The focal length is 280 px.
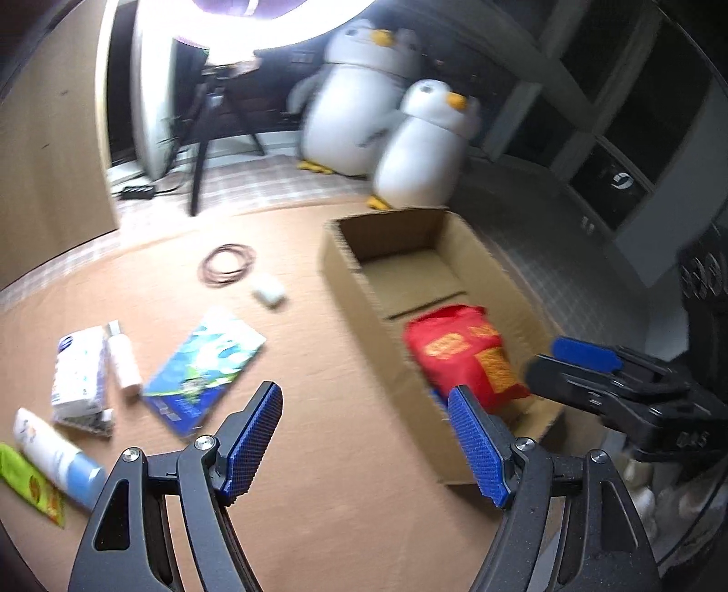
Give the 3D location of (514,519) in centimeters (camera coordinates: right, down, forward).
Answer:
(3.2, 4.5, 4.2)

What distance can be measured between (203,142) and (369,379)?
0.333m

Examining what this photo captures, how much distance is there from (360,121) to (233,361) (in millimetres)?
344

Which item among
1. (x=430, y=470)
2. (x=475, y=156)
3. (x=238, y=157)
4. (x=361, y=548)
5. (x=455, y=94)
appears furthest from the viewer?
(x=475, y=156)

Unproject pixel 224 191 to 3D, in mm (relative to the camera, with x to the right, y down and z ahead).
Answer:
(-198, -168, 333)

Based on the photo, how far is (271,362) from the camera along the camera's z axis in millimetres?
226

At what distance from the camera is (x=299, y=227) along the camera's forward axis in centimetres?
32.3

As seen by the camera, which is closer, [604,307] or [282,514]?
[282,514]

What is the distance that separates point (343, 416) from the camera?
0.716 ft

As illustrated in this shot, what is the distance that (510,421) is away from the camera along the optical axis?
25.0 centimetres

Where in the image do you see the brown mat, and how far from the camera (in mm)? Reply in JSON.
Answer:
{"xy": [295, 501], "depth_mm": 170}

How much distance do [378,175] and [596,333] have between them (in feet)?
1.611

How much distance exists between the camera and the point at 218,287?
0.815ft

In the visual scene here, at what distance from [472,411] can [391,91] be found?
1.354 ft

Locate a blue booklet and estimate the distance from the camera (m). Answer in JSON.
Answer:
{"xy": [204, 364], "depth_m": 0.201}

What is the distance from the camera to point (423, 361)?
8.65 inches

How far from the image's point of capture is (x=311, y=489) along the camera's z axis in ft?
0.585

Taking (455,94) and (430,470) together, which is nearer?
(430,470)

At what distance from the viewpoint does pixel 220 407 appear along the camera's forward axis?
192 mm
